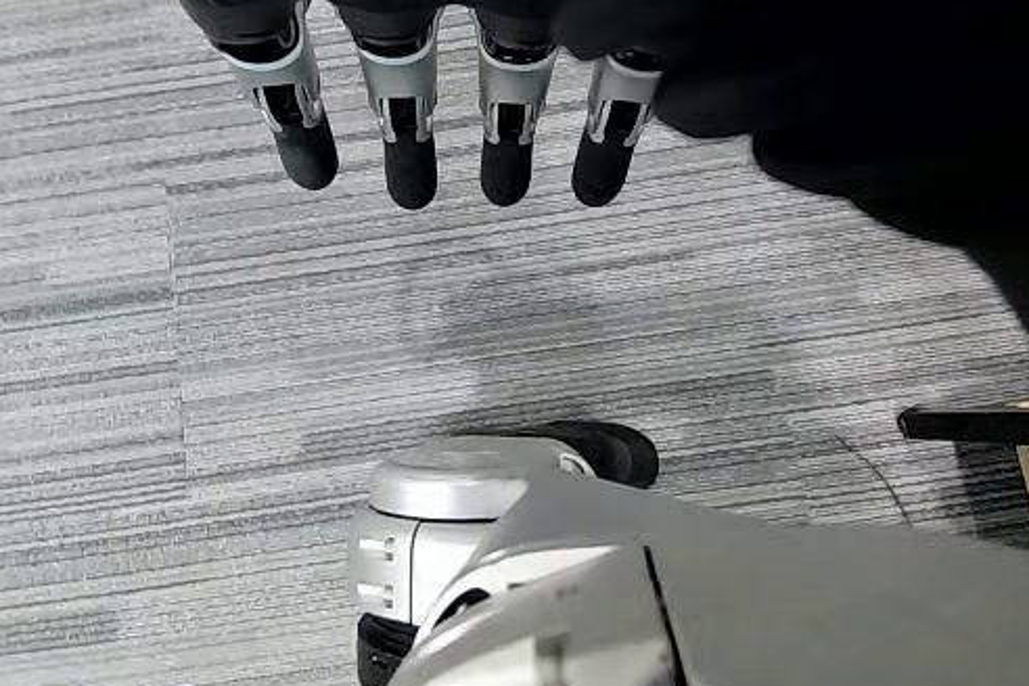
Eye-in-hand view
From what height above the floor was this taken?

58.8cm

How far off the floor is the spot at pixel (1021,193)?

50.5cm

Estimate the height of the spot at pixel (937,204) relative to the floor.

49.8cm

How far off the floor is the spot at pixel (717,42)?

52.2cm

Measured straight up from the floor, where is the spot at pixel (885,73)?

51.4cm

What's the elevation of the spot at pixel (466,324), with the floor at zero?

0.0cm

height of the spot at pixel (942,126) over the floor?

51.0cm

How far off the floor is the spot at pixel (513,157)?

42.0cm

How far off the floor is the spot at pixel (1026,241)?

49.9cm

